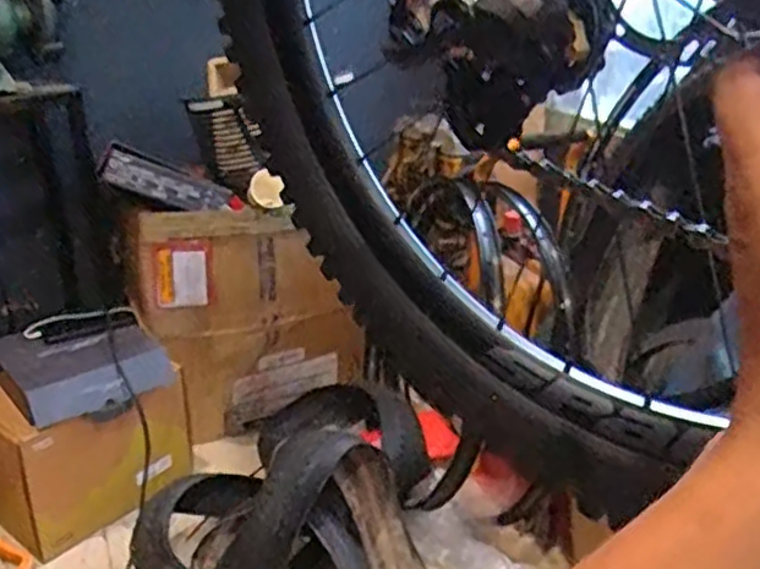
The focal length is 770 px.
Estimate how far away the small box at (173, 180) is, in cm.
138.1
